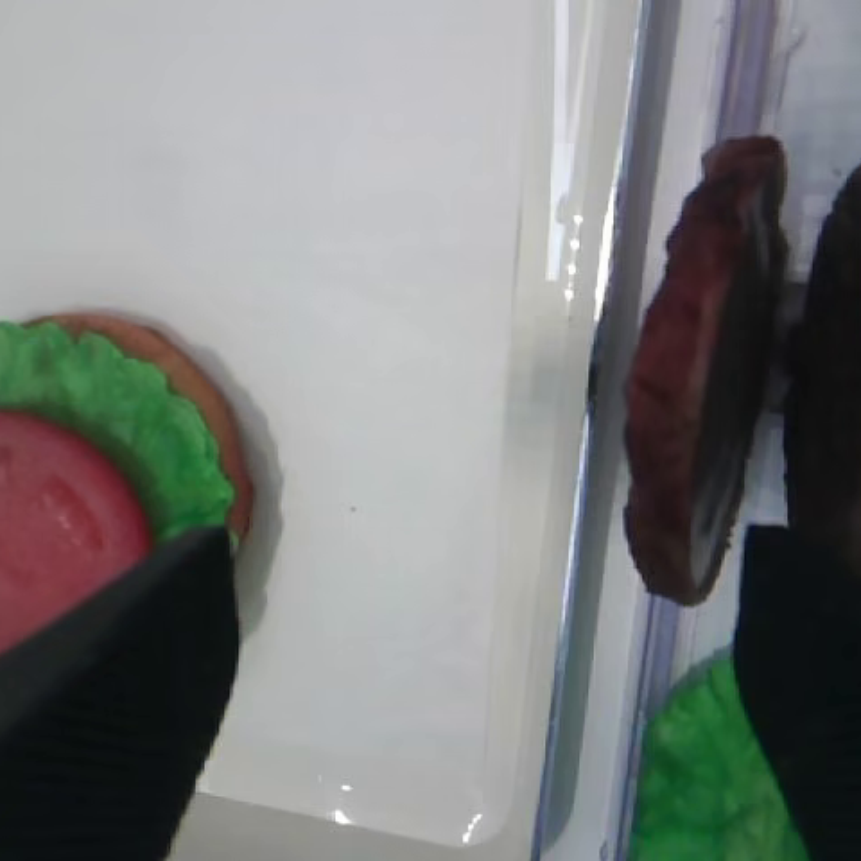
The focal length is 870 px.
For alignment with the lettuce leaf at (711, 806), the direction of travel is right.
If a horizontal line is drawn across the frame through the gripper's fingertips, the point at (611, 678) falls below it.
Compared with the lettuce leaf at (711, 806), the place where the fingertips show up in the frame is higher.
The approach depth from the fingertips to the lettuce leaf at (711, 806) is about 74 millimetres.
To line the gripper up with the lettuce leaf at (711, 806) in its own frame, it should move 61 millimetres to the right and 119 millimetres down.
